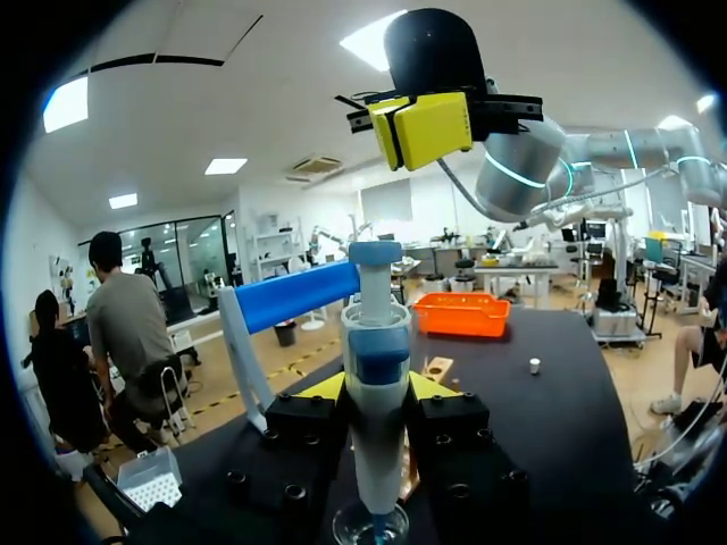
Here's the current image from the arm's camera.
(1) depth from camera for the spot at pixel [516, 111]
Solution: 0.11 m
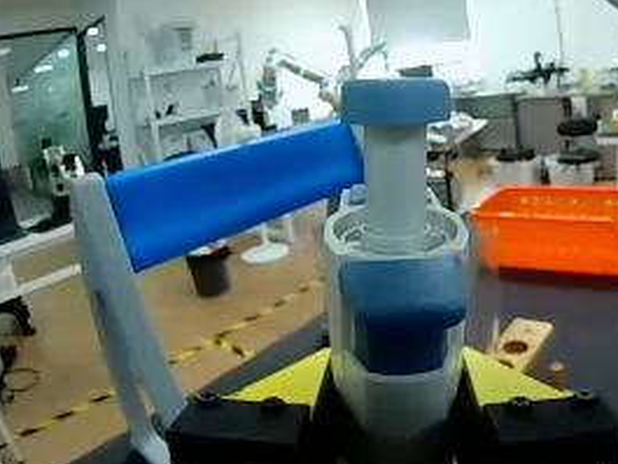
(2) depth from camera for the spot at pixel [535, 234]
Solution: 0.65 m
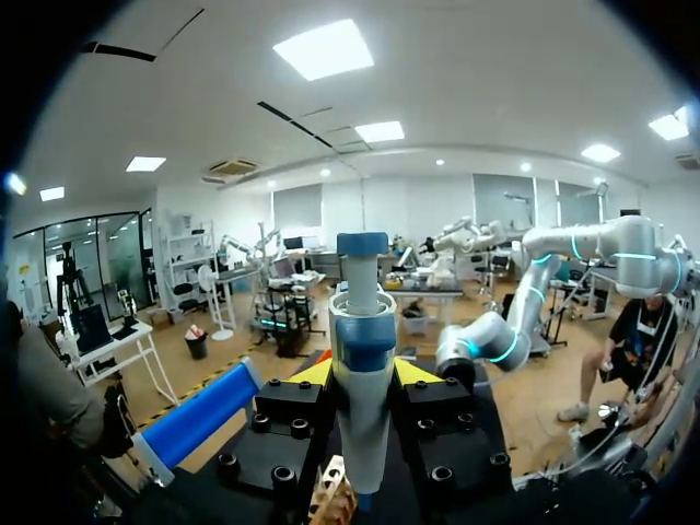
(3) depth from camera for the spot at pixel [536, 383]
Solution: 1.40 m
